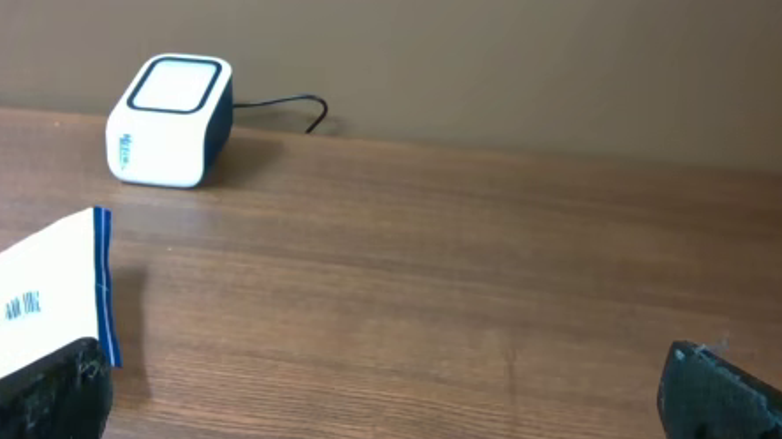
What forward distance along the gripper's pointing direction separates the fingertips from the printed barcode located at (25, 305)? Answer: 16.8 cm
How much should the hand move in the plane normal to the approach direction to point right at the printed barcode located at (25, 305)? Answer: left by 19.3 cm, then down by 12.6 cm
